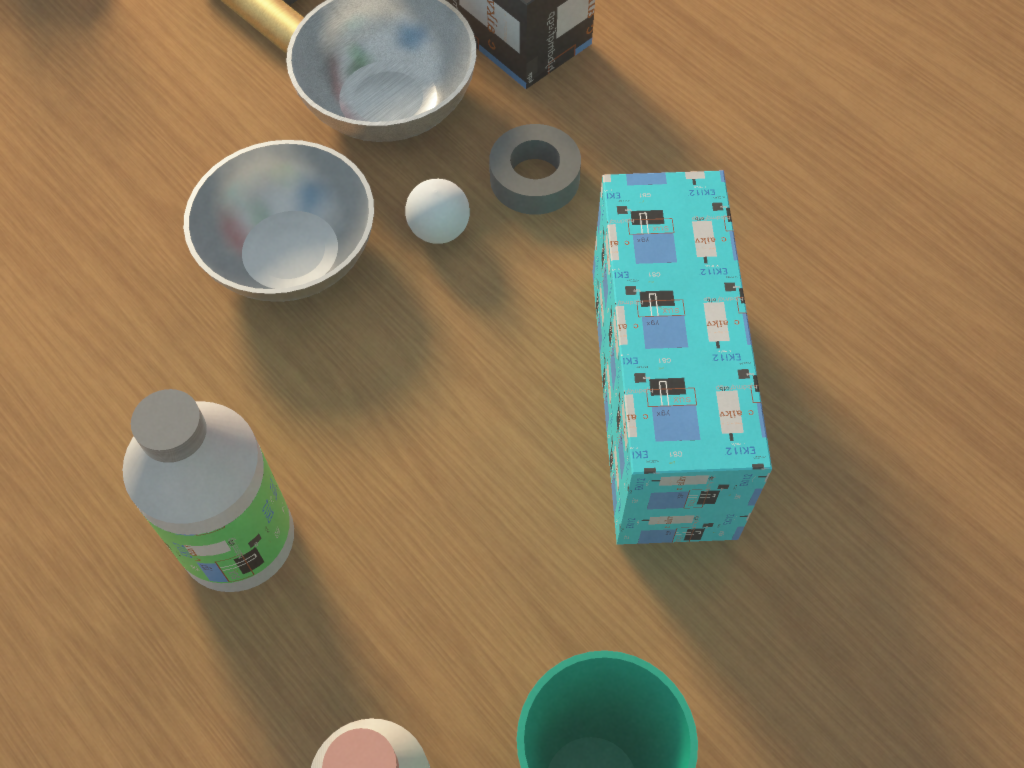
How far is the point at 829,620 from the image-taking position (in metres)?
0.604

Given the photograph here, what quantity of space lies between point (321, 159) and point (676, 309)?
260 mm

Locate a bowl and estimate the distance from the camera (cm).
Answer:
(382, 65), 78.6 cm

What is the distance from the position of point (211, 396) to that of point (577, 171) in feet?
0.871

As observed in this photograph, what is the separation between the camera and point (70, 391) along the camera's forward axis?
2.203 ft

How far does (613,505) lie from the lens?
2.078 ft

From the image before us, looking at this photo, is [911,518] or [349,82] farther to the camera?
[349,82]

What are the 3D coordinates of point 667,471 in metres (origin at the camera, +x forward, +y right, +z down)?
(0.540, 0.074, 0.041)

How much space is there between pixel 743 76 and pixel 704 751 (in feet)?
1.490

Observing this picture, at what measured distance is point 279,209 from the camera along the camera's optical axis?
28.60 inches

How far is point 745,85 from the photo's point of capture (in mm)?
782

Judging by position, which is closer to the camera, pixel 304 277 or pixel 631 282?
pixel 631 282

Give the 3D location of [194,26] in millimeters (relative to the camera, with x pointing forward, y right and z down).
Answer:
(810, -225, -254)

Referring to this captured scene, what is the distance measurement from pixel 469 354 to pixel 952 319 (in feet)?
0.963

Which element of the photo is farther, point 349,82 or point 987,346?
point 349,82

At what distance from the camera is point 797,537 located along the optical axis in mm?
626

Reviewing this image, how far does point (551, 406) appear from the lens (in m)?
0.665

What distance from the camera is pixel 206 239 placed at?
2.277 feet
